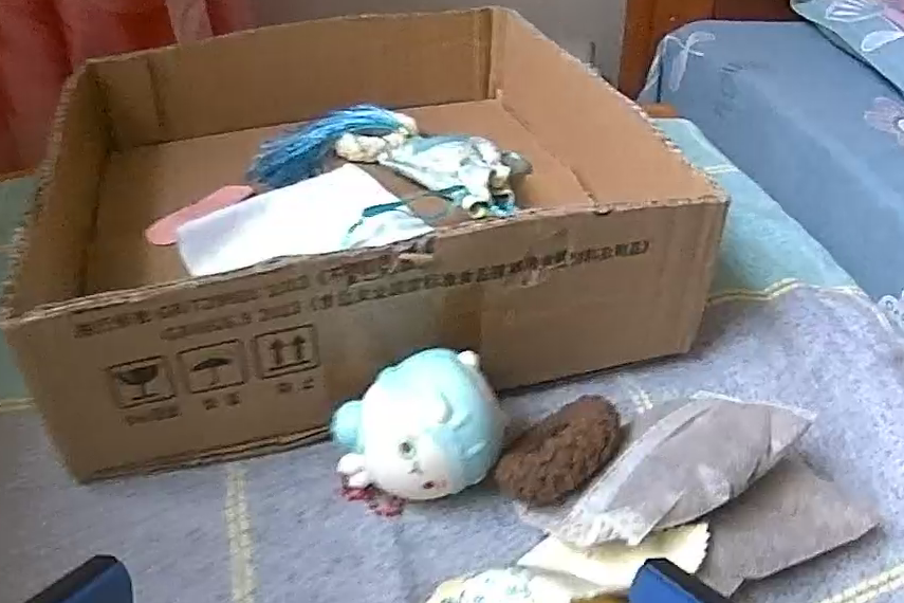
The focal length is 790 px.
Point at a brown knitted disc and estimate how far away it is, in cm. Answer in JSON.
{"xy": [558, 451], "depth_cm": 23.2}
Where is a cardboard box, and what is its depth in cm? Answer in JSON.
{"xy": [370, 344], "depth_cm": 25.9}
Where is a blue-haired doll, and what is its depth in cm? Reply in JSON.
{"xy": [412, 156], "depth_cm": 37.1}
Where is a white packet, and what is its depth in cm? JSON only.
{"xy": [284, 230], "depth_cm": 32.7}
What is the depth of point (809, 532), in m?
0.221
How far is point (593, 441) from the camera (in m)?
0.235
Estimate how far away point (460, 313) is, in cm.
26.0
